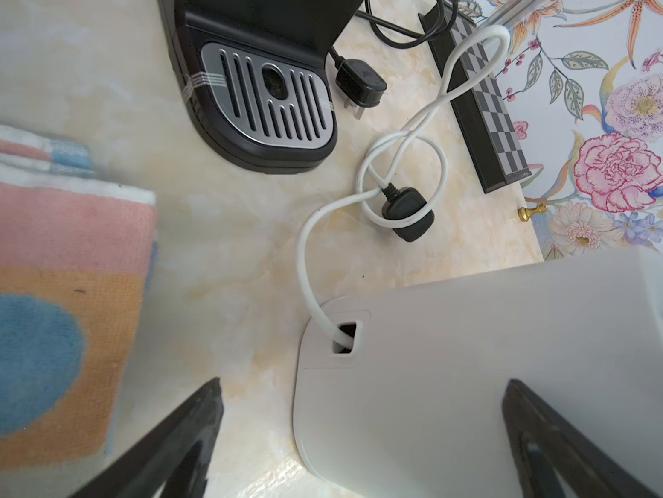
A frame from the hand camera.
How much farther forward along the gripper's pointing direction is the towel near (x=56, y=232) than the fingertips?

38 millimeters

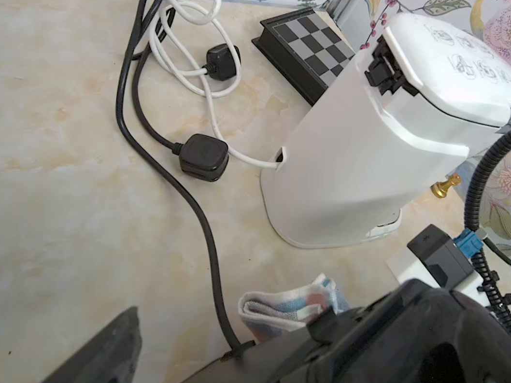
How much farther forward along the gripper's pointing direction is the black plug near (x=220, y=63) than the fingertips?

360 millimeters

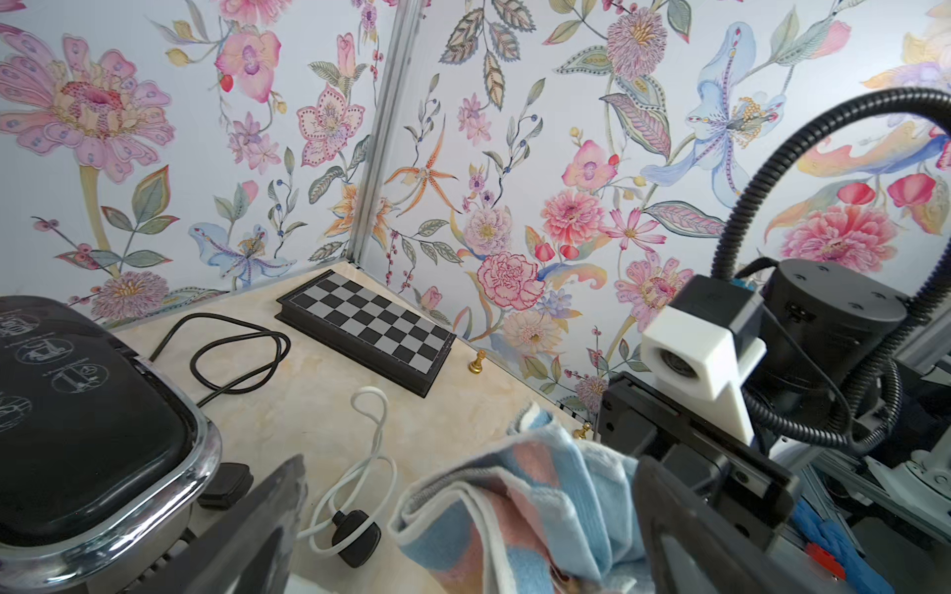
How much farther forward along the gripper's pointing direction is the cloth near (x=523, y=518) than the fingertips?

19 millimeters

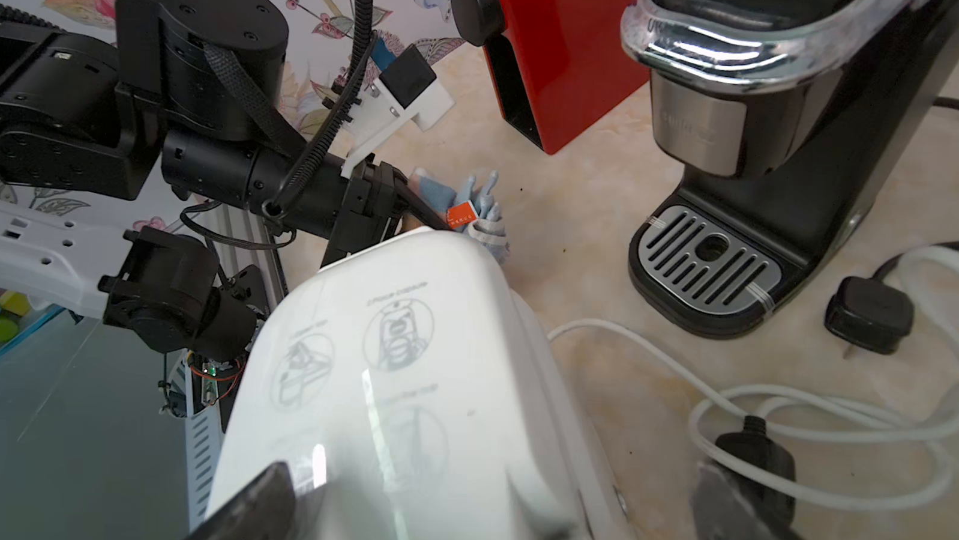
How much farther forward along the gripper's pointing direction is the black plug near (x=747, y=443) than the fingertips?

115 millimeters

